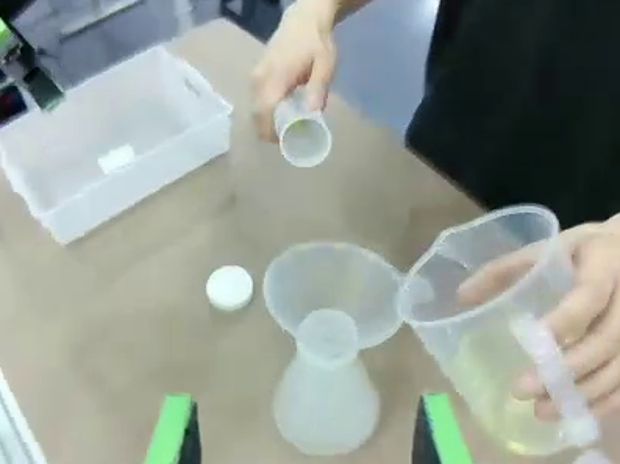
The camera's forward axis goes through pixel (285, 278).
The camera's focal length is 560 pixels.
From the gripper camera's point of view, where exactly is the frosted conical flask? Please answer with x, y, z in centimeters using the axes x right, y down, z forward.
(3.1, 10.4, 47.7)
